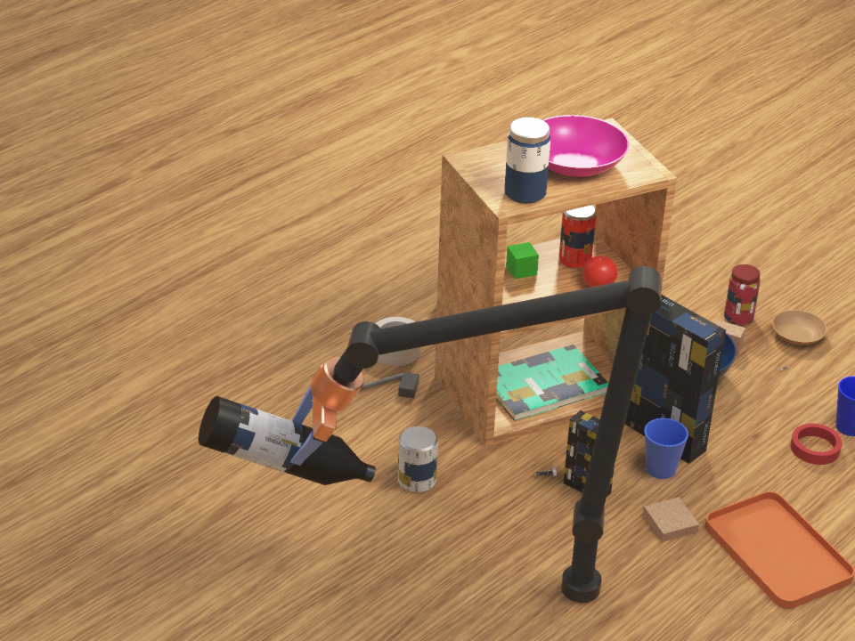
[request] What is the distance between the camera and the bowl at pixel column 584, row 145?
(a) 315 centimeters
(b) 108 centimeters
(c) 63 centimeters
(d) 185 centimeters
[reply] (a)
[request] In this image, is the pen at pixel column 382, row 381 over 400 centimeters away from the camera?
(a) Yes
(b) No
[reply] (b)
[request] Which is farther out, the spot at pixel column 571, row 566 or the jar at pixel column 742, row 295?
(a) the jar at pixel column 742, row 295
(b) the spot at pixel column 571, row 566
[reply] (a)
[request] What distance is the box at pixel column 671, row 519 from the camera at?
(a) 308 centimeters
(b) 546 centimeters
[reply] (a)
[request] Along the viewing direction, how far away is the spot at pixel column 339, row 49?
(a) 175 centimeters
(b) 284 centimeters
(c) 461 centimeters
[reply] (c)
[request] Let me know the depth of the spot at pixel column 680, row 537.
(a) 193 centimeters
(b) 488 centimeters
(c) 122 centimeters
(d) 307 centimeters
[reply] (d)
